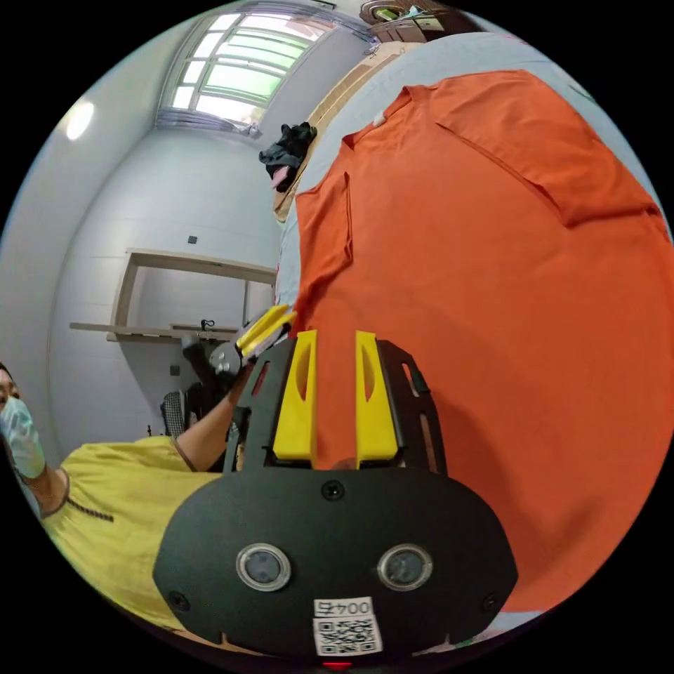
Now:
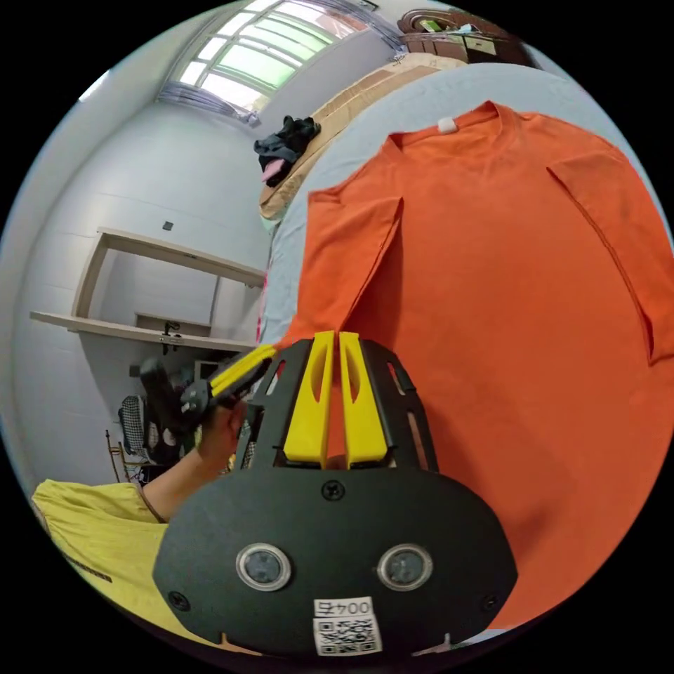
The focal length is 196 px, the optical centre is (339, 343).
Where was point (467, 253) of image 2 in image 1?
[382, 204]
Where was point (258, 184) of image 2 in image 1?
[269, 192]
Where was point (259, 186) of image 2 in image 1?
[271, 193]
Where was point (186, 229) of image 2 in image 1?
[210, 241]
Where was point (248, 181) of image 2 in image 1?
[258, 190]
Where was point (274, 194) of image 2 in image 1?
[285, 198]
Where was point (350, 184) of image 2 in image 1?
[324, 181]
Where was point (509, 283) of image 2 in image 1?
[405, 212]
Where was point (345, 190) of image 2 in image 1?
[321, 187]
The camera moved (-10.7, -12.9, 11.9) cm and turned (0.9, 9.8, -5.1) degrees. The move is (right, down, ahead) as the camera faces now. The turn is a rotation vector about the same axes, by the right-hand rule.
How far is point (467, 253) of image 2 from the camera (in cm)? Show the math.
Same point in image 1: (382, 204)
Lens distortion: too large to triangulate
Depth ≈ 19.1 cm
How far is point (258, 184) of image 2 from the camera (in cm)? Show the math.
Same point in image 1: (269, 192)
Lens distortion: too large to triangulate
Depth ≈ 231.9 cm
